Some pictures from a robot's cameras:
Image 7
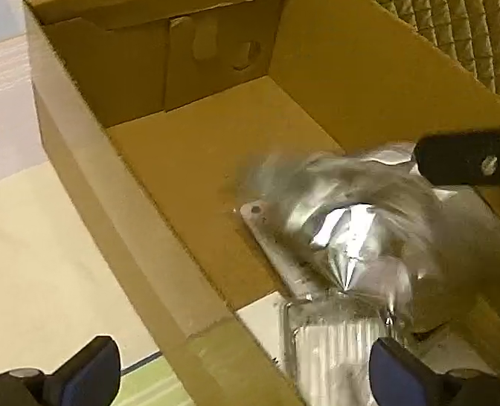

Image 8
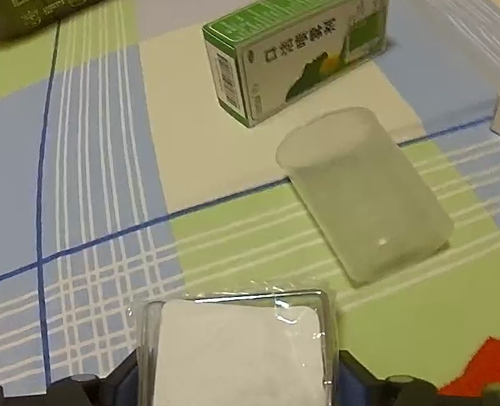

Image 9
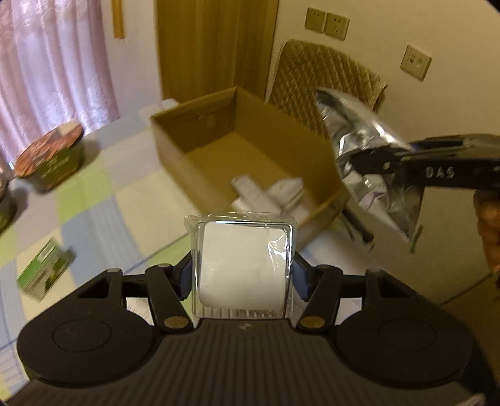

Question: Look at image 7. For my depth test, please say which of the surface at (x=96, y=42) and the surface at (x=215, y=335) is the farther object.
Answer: The surface at (x=96, y=42)

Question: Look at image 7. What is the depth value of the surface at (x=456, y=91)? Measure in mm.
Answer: Roughly 326 mm

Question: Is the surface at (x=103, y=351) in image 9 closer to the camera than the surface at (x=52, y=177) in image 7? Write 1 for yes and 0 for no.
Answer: 1

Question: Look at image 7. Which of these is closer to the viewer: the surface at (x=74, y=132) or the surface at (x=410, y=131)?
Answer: The surface at (x=74, y=132)

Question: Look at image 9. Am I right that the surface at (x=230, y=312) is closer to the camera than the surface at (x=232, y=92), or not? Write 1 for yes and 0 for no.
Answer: 1

